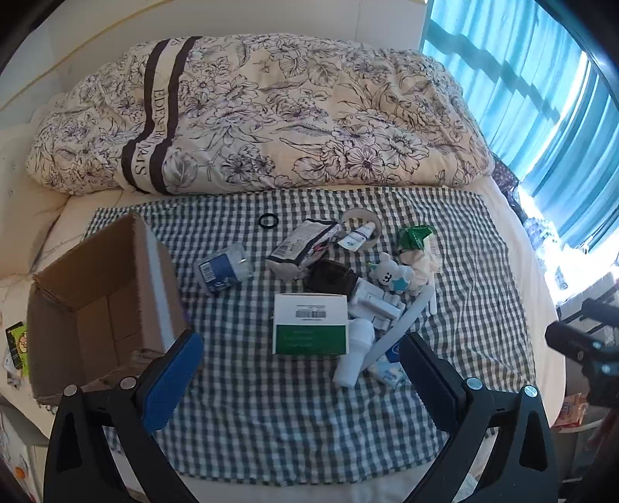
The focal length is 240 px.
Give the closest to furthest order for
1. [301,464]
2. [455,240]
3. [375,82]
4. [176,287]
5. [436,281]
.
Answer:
[301,464] < [176,287] < [436,281] < [455,240] < [375,82]

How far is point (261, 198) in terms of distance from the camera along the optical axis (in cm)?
46.8

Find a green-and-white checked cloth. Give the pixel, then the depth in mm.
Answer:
[248,426], 265 mm

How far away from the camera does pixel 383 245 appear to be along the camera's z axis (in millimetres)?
419

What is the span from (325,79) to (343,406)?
712 mm

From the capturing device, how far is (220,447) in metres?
0.245

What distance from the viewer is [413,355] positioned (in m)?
0.091

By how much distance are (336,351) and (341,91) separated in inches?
23.22

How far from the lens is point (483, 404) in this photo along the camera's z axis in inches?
1.95

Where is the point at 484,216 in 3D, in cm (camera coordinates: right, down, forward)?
(44.4, -11.9, 44.6)

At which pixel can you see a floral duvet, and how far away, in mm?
(271,112), 489 mm

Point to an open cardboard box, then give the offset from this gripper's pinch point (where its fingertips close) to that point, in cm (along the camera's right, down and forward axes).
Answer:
(105,306), offset (-37.1, 4.2, 20.4)

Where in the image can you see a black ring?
[268, 221]

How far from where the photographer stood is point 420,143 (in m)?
0.441

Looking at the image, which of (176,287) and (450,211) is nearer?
(176,287)

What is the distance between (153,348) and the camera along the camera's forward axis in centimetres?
19.7

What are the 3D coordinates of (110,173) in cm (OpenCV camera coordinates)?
(-45.4, -21.8, 40.0)

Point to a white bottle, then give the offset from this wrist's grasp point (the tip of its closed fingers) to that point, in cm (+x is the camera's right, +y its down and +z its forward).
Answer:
(354,358), offset (7.0, 8.8, 16.4)

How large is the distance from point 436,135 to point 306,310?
1.665ft

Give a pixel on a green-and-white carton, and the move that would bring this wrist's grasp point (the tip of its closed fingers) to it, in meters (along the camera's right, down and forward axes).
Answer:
(310, 323), offset (0.010, 0.032, 0.139)

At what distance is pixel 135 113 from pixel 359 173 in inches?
26.33

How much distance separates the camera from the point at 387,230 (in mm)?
434

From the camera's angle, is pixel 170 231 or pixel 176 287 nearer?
pixel 176 287
